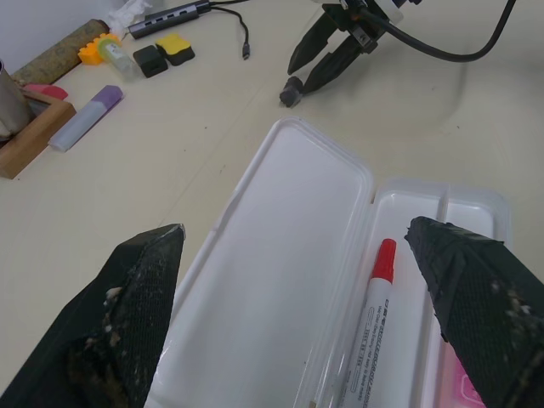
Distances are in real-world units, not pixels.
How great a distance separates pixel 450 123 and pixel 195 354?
0.28 metres

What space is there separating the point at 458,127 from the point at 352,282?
179 mm

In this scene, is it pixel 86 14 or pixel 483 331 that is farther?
pixel 86 14

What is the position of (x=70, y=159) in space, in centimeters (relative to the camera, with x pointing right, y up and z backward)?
(-22.2, 5.2, -36.7)

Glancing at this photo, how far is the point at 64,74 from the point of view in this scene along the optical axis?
490 millimetres

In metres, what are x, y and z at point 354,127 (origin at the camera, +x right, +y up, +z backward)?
(0.077, 0.073, -0.311)

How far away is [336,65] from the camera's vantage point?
0.33 meters

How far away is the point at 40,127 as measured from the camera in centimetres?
37.3

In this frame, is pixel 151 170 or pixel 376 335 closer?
pixel 376 335

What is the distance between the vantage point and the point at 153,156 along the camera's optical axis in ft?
1.14

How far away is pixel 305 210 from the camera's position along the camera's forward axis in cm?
22.0

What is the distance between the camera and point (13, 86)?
0.35m

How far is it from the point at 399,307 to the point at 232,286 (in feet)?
0.34

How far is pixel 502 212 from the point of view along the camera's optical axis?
0.740 feet

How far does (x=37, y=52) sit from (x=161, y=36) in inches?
7.15

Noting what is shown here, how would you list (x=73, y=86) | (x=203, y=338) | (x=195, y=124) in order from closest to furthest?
(x=203, y=338) < (x=195, y=124) < (x=73, y=86)

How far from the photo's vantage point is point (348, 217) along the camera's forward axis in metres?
0.24

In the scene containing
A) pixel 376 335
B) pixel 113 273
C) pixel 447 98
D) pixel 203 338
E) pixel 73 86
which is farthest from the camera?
pixel 73 86

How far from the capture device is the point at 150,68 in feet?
1.44

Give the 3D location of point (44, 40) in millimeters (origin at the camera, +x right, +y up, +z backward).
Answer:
(-337, 247, -492)

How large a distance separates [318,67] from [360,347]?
0.27m

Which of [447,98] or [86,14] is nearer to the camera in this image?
[447,98]
